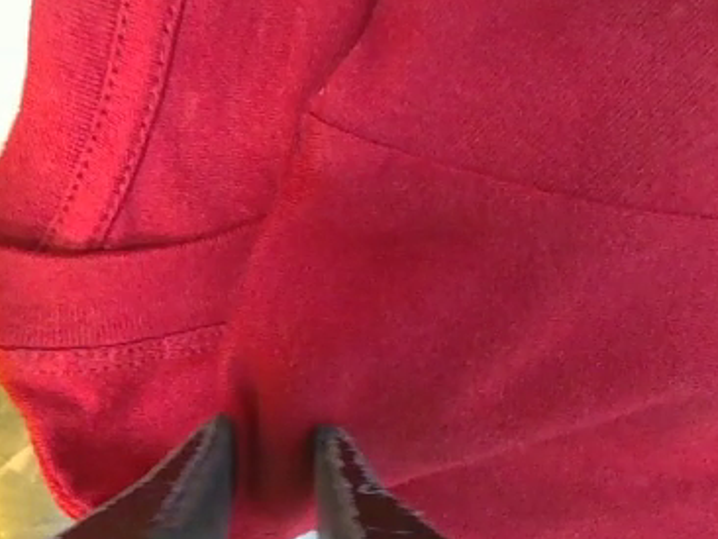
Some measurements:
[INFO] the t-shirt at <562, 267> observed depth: 5.8 inches
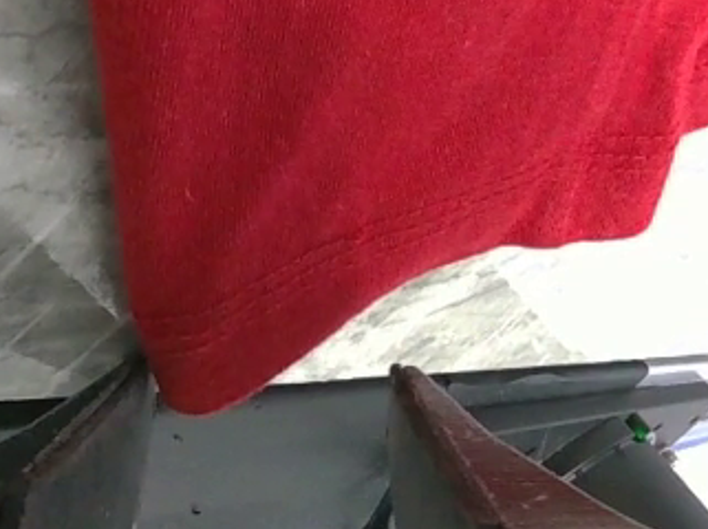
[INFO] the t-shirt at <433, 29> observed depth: 4.7 inches
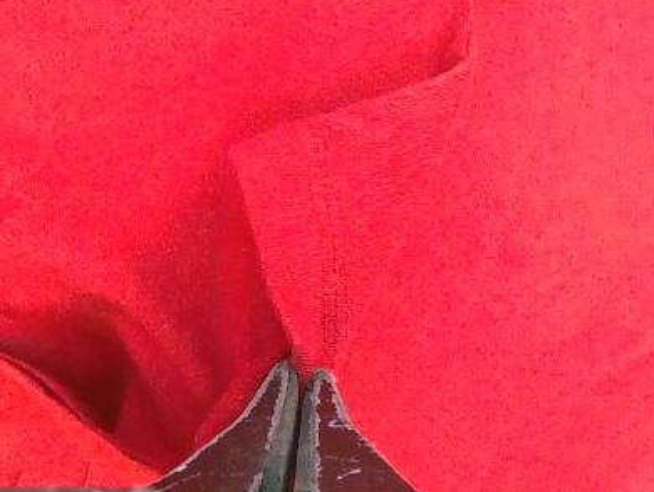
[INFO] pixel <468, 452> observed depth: 9.2 inches
